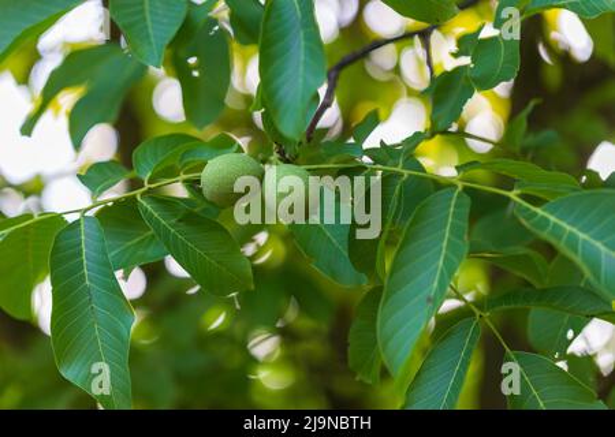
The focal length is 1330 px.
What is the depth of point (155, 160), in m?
0.98
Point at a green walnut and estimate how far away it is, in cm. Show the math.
Pixel: (227, 178)
Endpoints: (205, 195), (252, 157)
Size in the image = √((252 - 205)² + (195 - 157)²) = 60 px
Physical size ≈ 4.2 cm
Depth = focal length · physical size / size in the image = 1330 · 4.2 / 60 = 93.1 cm
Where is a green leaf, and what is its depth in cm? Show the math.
Pixel: (90, 316)
Endpoints: (74, 221), (105, 407)
Size in the image = √((105 - 74)² + (407 - 221)²) = 189 px
Physical size ≈ 12.6 cm
Depth = focal length · physical size / size in the image = 1330 · 12.6 / 189 = 88.7 cm
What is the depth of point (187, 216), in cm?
94.2
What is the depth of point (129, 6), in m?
0.95
